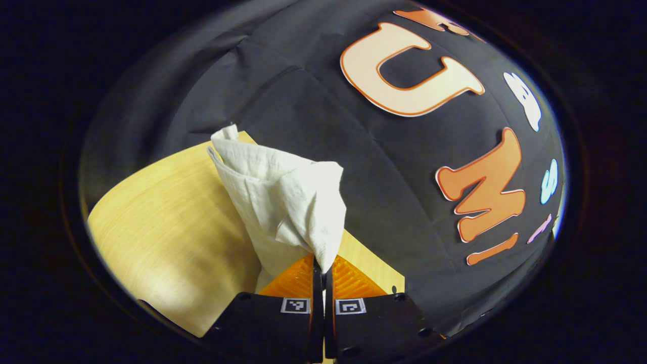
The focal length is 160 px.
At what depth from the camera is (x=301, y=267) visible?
105mm

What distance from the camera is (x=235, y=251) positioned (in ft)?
0.997

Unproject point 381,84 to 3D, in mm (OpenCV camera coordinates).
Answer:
(145, -279, 304)

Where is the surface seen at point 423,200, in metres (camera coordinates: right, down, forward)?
(0.286, 0.051, 0.390)

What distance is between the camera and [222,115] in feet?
1.348

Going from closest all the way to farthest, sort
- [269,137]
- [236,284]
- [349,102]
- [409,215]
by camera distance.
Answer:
[236,284], [349,102], [409,215], [269,137]

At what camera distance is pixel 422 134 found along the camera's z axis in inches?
12.43

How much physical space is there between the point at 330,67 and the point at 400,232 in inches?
24.35

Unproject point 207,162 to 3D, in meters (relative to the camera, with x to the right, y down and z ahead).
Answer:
(-0.345, -0.078, 0.392)

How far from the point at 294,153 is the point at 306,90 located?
0.235 metres

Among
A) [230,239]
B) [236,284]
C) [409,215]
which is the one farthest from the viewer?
[409,215]

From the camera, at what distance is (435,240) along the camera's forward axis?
0.430 m

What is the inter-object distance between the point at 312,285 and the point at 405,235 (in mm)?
508

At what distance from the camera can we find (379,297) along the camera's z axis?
0.196ft

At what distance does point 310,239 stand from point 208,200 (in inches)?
14.03

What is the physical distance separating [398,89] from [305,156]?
0.355 metres

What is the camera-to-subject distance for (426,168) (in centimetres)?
34.7

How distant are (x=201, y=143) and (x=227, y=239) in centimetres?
39.7

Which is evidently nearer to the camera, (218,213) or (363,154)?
(218,213)

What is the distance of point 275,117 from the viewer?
0.471m

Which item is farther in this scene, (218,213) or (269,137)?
(269,137)

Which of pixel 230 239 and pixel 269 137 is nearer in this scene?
pixel 230 239

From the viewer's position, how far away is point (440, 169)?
0.328m
